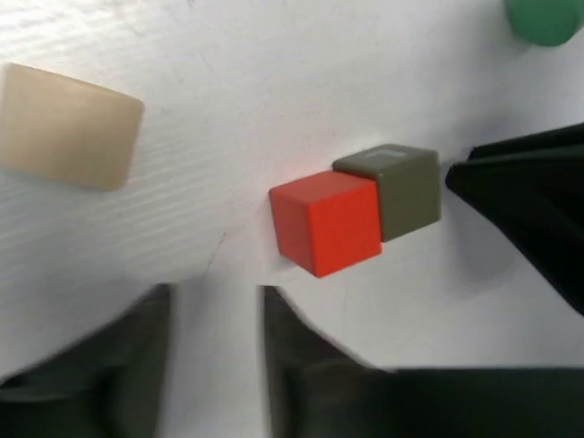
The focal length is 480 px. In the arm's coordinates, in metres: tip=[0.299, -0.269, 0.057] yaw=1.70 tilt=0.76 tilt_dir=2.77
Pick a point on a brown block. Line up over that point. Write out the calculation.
Brown block: at (65, 128)
Spot straight below the gripper: (176, 262)
Offset right in the image ≈ -0.040 m
Offset up in the image ≈ 0.051 m
Image right, in the arm's axes = (cos(yaw), sin(yaw)) = (cos(1.70), sin(1.70)) = (-0.129, 0.992)
Image up, in the arm's axes = (-sin(yaw), cos(yaw)) = (-0.992, -0.129)
Move = offset right × image right + offset up × image up = -0.040 × (-0.129, 0.992) + 0.051 × (-0.992, -0.129) = (-0.045, -0.046) m
Target = tip + move = (0.299, -0.269) + (-0.045, -0.046) = (0.254, -0.315) m
Distance to move = √((-0.045)² + (-0.046)²) = 0.064 m
Already lined up (within 0.02 m)? 0.064 ≥ 0.02, so no
